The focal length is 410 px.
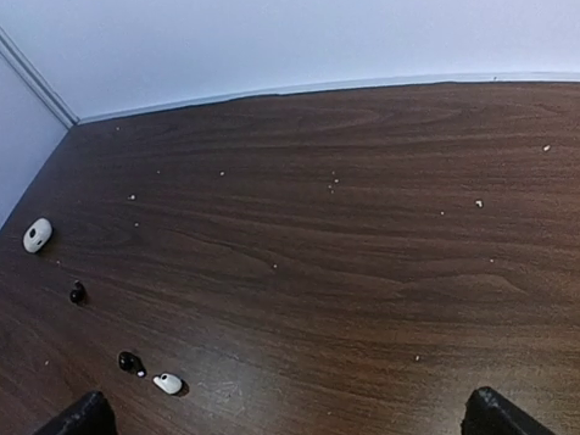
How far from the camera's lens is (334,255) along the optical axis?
343 mm

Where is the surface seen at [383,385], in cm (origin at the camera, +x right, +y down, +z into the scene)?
(6.4, 11.5, 26.3)

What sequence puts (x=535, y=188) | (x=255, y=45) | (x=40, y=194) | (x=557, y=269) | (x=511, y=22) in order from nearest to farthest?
(x=557, y=269) → (x=535, y=188) → (x=511, y=22) → (x=255, y=45) → (x=40, y=194)

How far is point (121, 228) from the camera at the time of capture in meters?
0.486

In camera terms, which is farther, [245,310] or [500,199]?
[245,310]

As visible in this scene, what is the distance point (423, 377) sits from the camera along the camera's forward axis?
256mm

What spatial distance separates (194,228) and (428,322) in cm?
26.0

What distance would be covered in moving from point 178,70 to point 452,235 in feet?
1.541

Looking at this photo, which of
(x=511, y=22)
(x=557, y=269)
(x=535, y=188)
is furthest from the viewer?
(x=511, y=22)

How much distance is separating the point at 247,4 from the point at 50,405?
1.672 ft

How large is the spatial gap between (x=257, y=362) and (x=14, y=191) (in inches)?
27.15

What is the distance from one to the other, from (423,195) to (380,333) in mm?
126

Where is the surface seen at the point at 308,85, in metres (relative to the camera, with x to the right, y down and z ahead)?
(0.024, -0.166, 0.506)

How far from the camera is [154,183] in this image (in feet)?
1.685

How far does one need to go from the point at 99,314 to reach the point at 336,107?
35.2 centimetres

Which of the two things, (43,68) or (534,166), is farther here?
(43,68)

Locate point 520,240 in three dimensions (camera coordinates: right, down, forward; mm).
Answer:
(176, 19, 281)

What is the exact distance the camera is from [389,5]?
15.50 inches

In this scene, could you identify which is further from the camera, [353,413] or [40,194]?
[40,194]

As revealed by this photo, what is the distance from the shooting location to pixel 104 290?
0.431 meters

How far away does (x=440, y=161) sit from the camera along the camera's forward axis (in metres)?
0.355

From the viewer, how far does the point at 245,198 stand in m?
0.427

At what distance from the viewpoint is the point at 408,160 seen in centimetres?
37.1
